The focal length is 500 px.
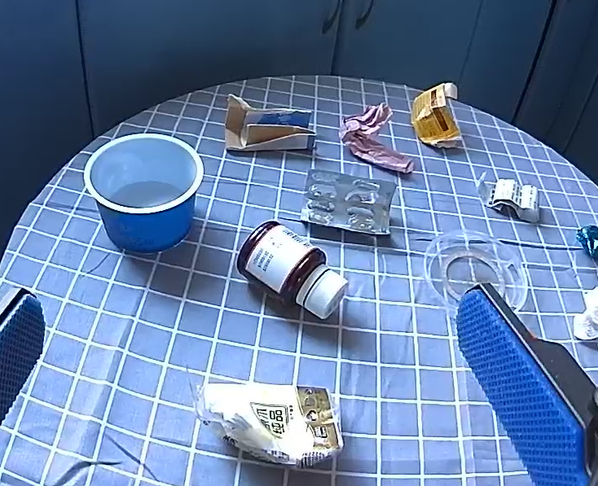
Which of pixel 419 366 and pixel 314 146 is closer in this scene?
pixel 419 366

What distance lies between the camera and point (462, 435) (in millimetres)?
297

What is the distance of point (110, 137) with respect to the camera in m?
0.444

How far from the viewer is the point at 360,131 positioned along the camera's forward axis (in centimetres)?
46.5

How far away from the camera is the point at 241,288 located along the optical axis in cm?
35.5

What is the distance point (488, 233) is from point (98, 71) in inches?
17.41

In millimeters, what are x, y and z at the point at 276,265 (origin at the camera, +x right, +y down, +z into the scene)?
(-14, 15, 323)

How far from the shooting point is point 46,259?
341 millimetres

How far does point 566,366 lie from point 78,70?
0.544 m

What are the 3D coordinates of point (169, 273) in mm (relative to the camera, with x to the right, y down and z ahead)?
(-92, 23, 353)

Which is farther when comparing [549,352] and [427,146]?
[427,146]

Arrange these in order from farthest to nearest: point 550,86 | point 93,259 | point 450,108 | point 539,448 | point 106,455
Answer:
point 550,86
point 450,108
point 93,259
point 106,455
point 539,448

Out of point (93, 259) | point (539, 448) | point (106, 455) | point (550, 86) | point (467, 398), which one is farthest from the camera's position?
point (550, 86)

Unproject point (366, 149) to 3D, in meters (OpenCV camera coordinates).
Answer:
(0.064, -0.087, 0.469)

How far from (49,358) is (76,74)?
1.127ft

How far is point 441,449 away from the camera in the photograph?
29.0cm

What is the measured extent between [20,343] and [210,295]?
0.823 feet

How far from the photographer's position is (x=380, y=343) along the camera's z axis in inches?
13.36

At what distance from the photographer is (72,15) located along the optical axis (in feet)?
1.456

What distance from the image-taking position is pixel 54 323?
1.012 ft

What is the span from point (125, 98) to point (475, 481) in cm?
53.1

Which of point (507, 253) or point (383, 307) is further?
point (507, 253)

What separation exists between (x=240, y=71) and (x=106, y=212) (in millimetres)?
372
